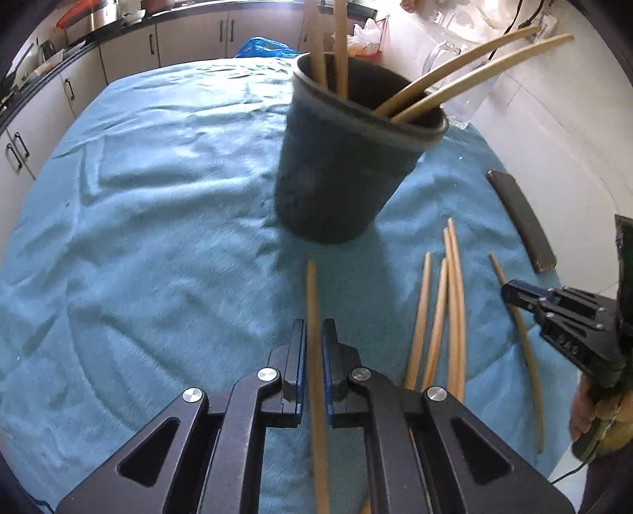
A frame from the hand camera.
how far is it the spot at pixel (415, 291) to the spot at pixel (271, 376)
(in centimetres) Return JSON.

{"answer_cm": 12.5}

Depth of the spot at pixel (155, 208) from the viewer? (in centimetres) Return JSON.

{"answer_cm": 14.9}

The spot at pixel (155, 208) and the spot at pixel (286, 144): distance? (in centimetres) Return JSON.

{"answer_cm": 11.0}

Distance of the spot at pixel (415, 291) from the lens? (in centimetres) Return JSON.

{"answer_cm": 16.4}

How far into the scene is the spot at pixel (358, 313), counting from the camera? (in centimetres) Return JSON.

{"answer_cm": 14.9}

I'm trying to tell which is farther from the camera, the spot at pixel (271, 376) or the spot at pixel (286, 144). Return JSON.

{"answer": "spot at pixel (286, 144)"}

If I'm looking through this camera, how far away is the spot at pixel (124, 187)? (in centimetres) Return JSON.

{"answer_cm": 15.1}

Check: the spot at pixel (361, 119) nearer than 10 centimetres to camera? Return JSON.

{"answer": true}

